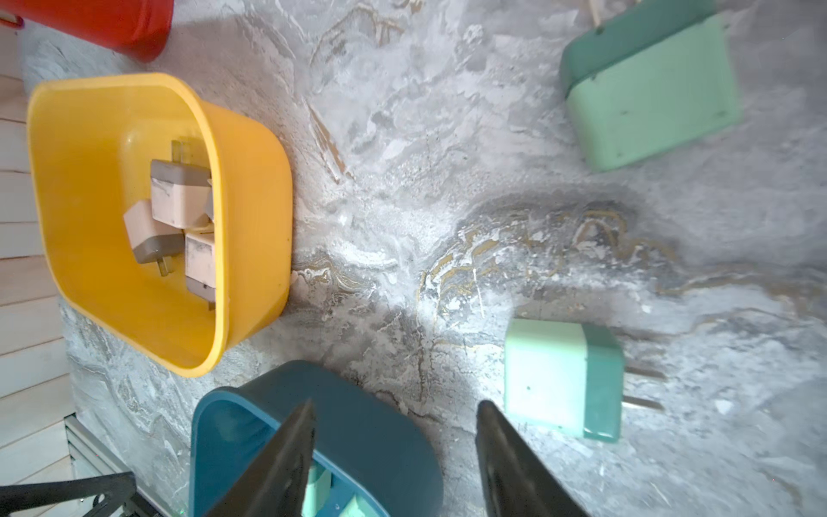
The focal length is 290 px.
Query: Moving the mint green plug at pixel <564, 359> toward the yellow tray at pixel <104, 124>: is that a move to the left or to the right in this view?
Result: Left
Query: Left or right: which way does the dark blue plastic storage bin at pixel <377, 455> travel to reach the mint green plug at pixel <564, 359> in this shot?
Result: Right
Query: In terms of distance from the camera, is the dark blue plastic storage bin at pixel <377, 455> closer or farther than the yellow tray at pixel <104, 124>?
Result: Closer
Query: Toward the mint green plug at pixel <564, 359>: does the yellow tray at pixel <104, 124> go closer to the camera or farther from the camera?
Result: Closer
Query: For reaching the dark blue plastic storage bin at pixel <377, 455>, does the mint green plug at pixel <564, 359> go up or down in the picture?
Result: Down
